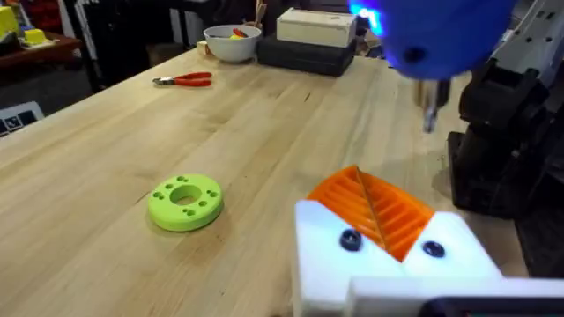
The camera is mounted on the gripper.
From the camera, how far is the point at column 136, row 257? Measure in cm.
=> ~34.2 cm
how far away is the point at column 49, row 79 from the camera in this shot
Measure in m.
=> ~3.059 m
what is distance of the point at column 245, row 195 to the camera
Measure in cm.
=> ~42.6 cm
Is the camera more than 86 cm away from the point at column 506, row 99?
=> no
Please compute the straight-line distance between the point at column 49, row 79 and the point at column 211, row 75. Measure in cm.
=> ~312.0 cm
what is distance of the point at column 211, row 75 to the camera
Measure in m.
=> ~0.761 m
